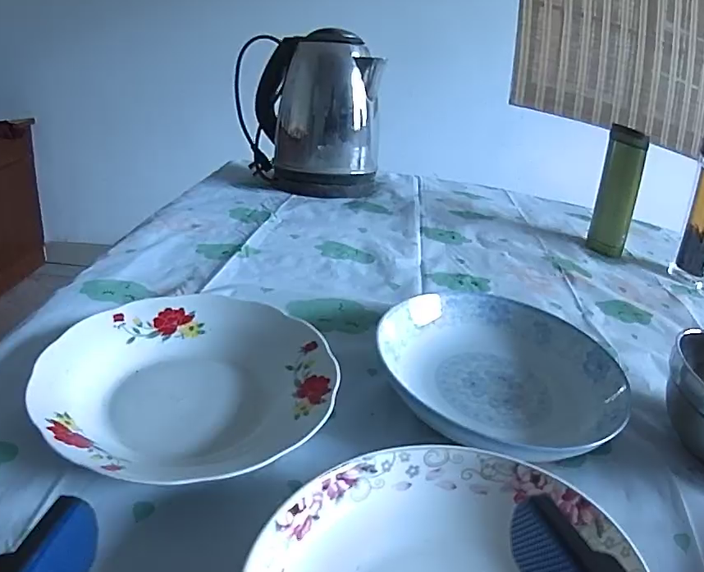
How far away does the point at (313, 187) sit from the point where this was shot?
28.1 inches from the camera.
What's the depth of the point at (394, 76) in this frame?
Estimated at 72.5 inches.
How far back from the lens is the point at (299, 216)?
Roughly 24.3 inches from the viewpoint.
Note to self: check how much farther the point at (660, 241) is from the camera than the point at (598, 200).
It's 5.7 inches deeper.
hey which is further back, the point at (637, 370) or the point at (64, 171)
It's the point at (64, 171).
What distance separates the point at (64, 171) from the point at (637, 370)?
Straight line: 97.7 inches.
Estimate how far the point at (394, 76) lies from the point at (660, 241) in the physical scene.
Straight line: 52.1 inches.
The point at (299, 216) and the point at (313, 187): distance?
Straight line: 4.4 inches.
